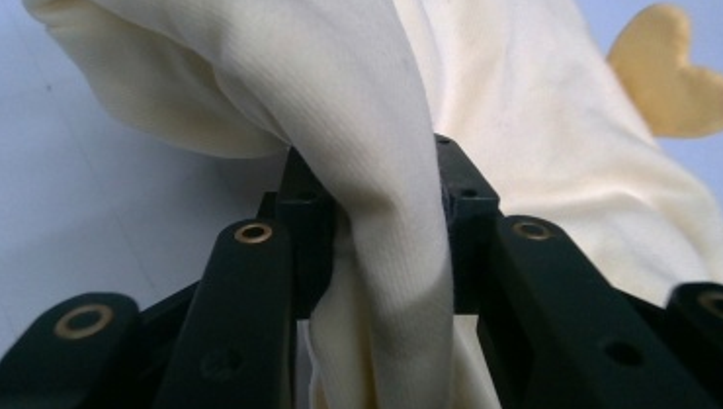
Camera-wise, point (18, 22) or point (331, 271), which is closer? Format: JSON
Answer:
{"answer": "point (331, 271)"}
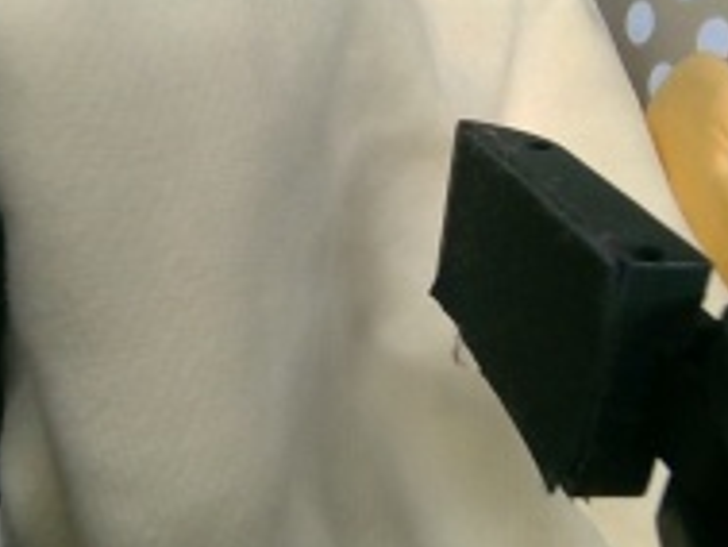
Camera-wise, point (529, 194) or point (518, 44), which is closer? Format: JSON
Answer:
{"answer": "point (529, 194)"}
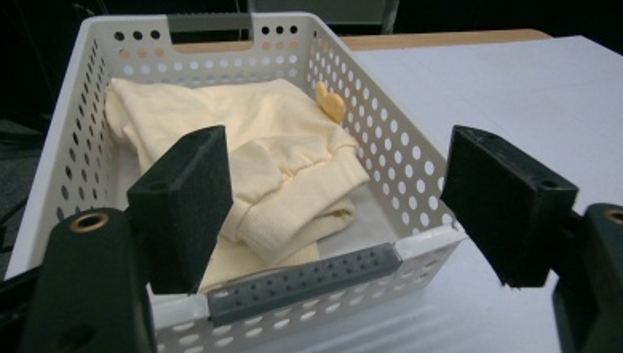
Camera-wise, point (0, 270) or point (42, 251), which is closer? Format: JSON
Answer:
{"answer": "point (42, 251)"}
